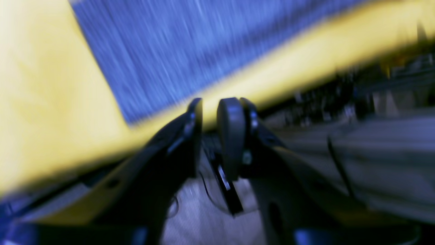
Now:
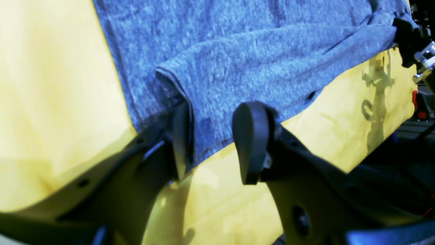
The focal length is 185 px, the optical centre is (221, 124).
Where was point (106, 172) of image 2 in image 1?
on the gripper
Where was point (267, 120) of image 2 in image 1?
on the gripper
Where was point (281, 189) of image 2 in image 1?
on the gripper
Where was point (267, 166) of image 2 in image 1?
on the gripper
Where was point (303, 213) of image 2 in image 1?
on the gripper
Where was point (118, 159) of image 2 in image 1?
on the gripper
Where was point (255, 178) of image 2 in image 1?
on the gripper
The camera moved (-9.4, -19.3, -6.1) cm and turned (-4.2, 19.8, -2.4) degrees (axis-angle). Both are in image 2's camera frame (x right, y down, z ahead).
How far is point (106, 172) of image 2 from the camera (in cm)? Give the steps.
Same point in image 1: it moves with the camera, so can't triangulate
Estimated depth ≈ 6.3 cm
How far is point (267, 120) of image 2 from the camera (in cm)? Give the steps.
Same point in image 1: it moves with the camera, so can't triangulate
Estimated depth ≈ 8.7 cm
